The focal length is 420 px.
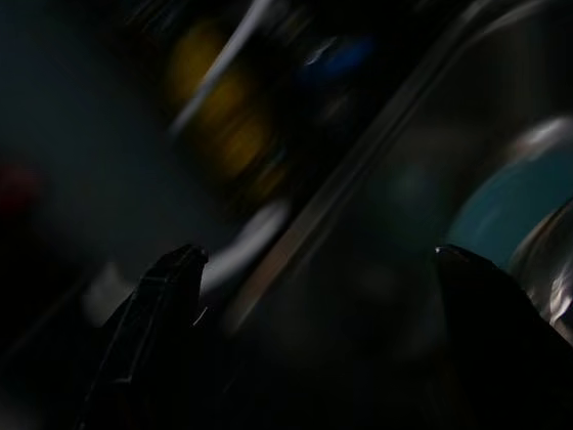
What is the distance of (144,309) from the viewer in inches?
3.07

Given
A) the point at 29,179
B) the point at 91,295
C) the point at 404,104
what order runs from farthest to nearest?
1. the point at 404,104
2. the point at 91,295
3. the point at 29,179

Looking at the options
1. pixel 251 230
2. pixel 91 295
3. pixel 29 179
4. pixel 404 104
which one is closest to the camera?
pixel 29 179

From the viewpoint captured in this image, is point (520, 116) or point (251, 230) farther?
point (520, 116)

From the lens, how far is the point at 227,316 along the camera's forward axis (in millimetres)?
320

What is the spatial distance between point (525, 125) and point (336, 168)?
10.74 inches

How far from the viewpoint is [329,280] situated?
0.353 metres

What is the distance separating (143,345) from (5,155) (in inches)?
8.04

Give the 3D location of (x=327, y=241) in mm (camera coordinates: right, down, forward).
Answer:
(36, 22, 367)

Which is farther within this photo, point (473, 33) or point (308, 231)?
point (473, 33)

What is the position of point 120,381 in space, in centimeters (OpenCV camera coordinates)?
(-2.6, 2.6, 6.6)

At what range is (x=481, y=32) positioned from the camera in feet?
1.523

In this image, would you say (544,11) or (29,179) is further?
(544,11)

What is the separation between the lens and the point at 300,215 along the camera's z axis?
374 millimetres

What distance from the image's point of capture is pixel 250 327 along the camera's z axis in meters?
0.316

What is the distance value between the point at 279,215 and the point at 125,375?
305 mm

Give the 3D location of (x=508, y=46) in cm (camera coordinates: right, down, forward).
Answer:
(24.8, -18.9, 46.0)

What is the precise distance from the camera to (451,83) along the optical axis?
1.524 ft

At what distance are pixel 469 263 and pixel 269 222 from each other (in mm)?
274

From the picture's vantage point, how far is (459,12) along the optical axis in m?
0.468

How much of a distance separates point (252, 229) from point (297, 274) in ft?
0.176

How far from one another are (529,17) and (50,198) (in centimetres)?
49.3

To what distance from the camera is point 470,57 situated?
46.4 cm
